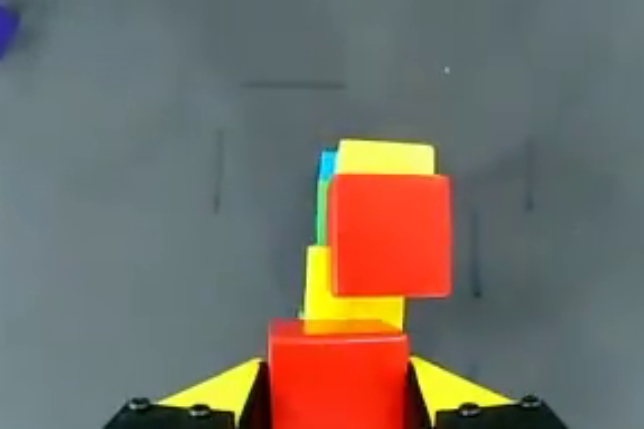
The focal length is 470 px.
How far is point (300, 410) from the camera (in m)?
0.106
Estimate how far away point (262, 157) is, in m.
0.232
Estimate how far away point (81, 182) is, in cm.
22.3
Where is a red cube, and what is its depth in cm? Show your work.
Location: (390, 222)
Opposite edges: (329, 235), (450, 235)
Apparent size = 450 − 329 = 121 px
Actual size ≈ 3.0 cm
Depth = focal length × actual size / apparent size = 470 × 3.0 / 121 = 11.7 cm
